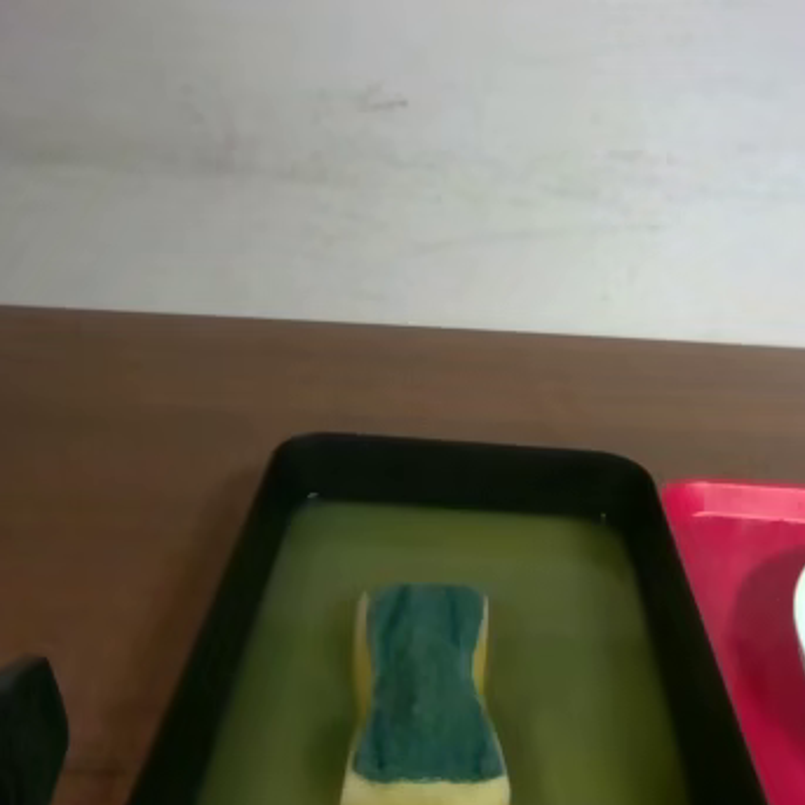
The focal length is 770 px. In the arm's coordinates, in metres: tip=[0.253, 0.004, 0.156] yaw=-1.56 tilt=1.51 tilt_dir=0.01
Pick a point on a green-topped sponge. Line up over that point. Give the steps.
Green-topped sponge: pixel (428, 778)
Spot straight below the gripper: below the picture
Gap right in the picture: about 0.005 m
Gap up in the picture: about 0.087 m
Picture right, in the arm's axes = (cos(yaw), sin(yaw)) = (cos(-1.56), sin(-1.56)) = (0.011, -1.000)
Picture up, in the arm's axes = (-sin(yaw), cos(yaw)) = (1.000, 0.011)
Move = gap right * picture right + gap up * picture up = 0.005 * (0.011, -1.000) + 0.087 * (1.000, 0.011) = (0.087, -0.004) m
Target = tip + move = (0.253, 0.004) + (0.087, -0.004) = (0.340, 0.000) m
Distance to move = sqrt(0.087^2 + (-0.004)^2) = 0.087 m
Lined up to begin with (within 0.02 m)? 0.087 >= 0.02, so no
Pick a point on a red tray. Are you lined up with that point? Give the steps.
Red tray: pixel (752, 529)
Spot straight below the gripper: below the picture
Gap right in the picture: about 0.176 m
Gap up in the picture: about 0.261 m
Picture right, in the arm's axes = (cos(yaw), sin(yaw)) = (cos(-1.56), sin(-1.56)) = (0.011, -1.000)
Picture up, in the arm's axes = (-sin(yaw), cos(yaw)) = (1.000, 0.011)
Move = gap right * picture right + gap up * picture up = 0.176 * (0.011, -1.000) + 0.261 * (1.000, 0.011) = (0.263, -0.173) m
Target = tip + move = (0.253, 0.004) + (0.263, -0.173) = (0.516, -0.169) m
Distance to move = sqrt(0.263^2 + (-0.173)^2) = 0.315 m
Lined up (within 0.02 m)? 0.315 >= 0.02, so no
